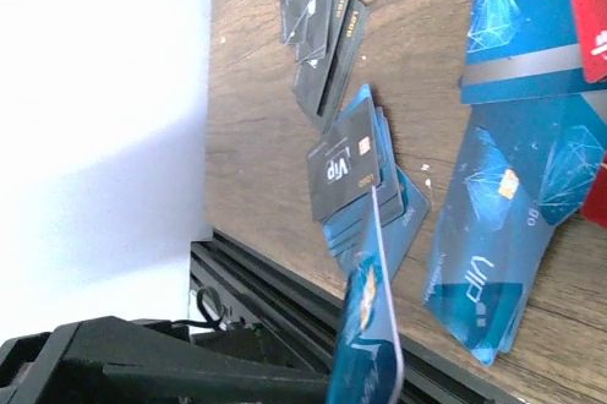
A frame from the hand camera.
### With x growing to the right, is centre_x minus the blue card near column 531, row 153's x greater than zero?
No

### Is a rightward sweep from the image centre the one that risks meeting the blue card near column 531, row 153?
Yes

